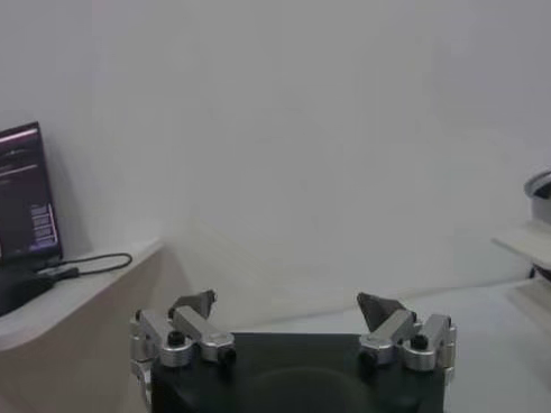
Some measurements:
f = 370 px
Q1. Find the distance between the surface at x=334, y=83 and the camera. Use cm. Answer in JSON.
A1. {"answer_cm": 61.5}

Q2. Pick the nearer of the surface at x=126, y=264 and the surface at x=266, y=66. Answer in JSON.
A2. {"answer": "surface at x=126, y=264"}

Q3. Is the surface at x=377, y=19 located more distant from the camera compared to the surface at x=93, y=165? Answer in JSON.
A3. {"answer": false}

